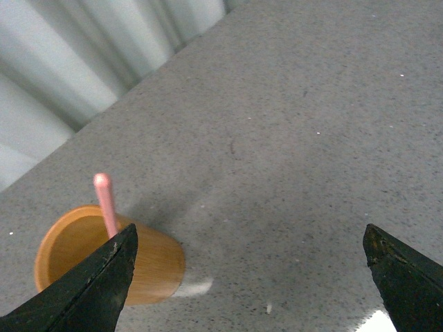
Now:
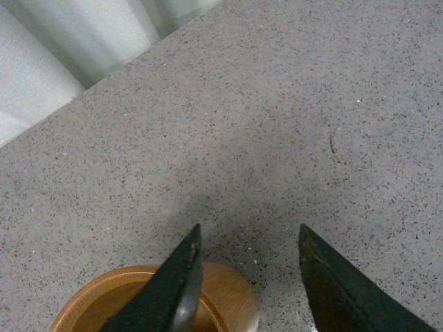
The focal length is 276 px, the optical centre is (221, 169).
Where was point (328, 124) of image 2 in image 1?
[230, 136]
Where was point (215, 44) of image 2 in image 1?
[160, 93]
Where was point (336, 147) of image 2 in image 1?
[234, 150]
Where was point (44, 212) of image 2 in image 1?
[48, 217]
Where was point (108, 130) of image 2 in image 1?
[90, 158]
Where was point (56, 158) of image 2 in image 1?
[56, 181]
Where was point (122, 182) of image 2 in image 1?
hidden
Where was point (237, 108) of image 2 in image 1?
[173, 133]
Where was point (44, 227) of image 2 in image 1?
[48, 227]
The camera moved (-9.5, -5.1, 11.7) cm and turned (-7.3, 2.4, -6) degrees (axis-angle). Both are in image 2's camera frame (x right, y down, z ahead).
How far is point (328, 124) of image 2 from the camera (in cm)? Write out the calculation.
Match in image 1: (230, 136)
Lens distortion: small
With the camera's turn undone = (230, 136) rotated by (7.3, -2.4, 6) degrees = (224, 100)
Parallax in x = 224 - 328 = -104 px
Pixels from centre = 224 - 221 = 3 px
Depth = (focal length · move right - pixels from centre · move ahead) / parallax = (276 · (-9.5) - 3 · 11.7) / (-104) = (-2622 - 35.1) / (-104) = -2657.1 / (-104) = 25.5 cm
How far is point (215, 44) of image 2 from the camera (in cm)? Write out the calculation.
Match in image 1: (160, 93)
Lens distortion: small
With the camera's turn undone = (160, 93) rotated by (7.3, -2.4, 6) degrees = (155, 46)
Parallax in x = 155 - 215 = -60 px
Pixels from centre = 155 - 221 = -66 px
Depth = (focal length · move right - pixels from centre · move ahead) / parallax = (276 · (-9.5) - (-66) · 11.7) / (-60) = (-2622 - (-772.2)) / (-60) = -1849.8 / (-60) = 30.8 cm
